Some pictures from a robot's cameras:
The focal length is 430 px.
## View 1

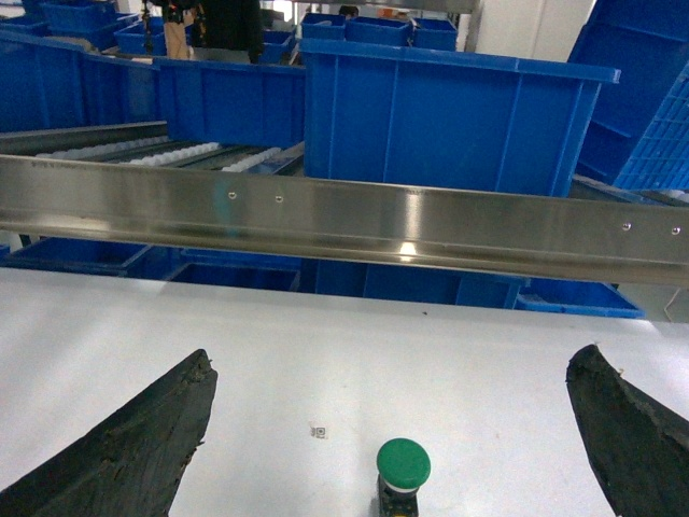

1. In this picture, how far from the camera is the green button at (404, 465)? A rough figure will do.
~12 inches.
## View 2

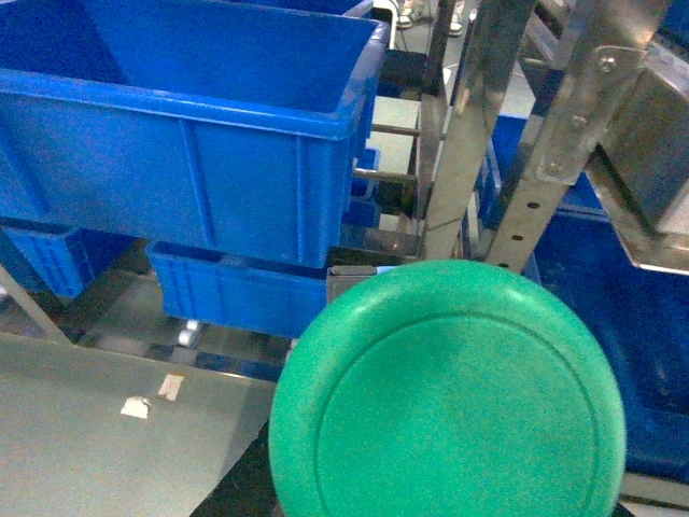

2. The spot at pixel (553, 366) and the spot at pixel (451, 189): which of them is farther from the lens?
The spot at pixel (451, 189).
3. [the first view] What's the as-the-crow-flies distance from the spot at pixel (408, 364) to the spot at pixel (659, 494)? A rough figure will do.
~17 inches.
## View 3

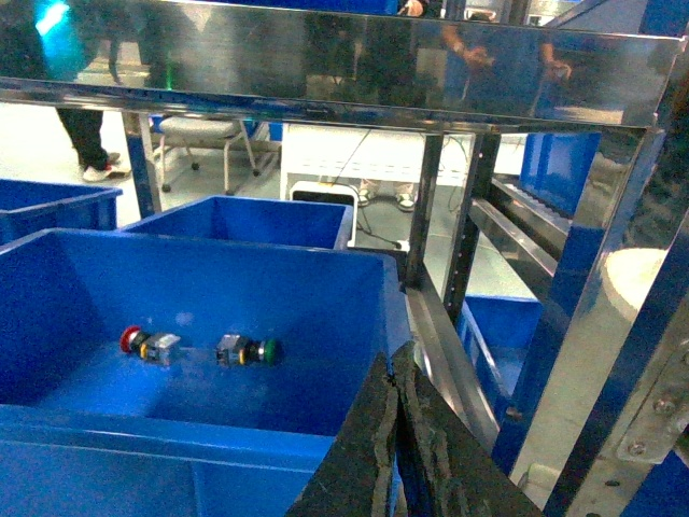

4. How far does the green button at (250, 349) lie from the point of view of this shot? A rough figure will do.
~23 inches.
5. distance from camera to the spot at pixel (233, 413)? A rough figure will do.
~20 inches.
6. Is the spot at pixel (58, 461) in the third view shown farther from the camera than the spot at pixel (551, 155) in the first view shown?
No.
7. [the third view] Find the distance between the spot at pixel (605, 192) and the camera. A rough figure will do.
~9 inches.
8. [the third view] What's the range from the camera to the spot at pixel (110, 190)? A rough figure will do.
~42 inches.
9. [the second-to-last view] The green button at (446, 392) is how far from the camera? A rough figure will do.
~3 inches.
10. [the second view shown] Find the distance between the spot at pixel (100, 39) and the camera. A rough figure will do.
~26 inches.
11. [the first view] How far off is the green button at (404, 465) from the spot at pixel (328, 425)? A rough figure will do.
~5 inches.
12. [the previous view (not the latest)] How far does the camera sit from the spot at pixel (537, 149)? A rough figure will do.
~16 inches.
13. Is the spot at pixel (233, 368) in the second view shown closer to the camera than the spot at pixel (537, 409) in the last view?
No.
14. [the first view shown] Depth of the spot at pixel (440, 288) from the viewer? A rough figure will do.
~35 inches.
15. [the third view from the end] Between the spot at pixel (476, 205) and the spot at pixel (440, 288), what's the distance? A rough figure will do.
~19 inches.
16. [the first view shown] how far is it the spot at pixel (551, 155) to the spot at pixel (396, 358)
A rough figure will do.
~12 inches.
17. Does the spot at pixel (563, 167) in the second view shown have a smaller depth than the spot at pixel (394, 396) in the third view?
No.
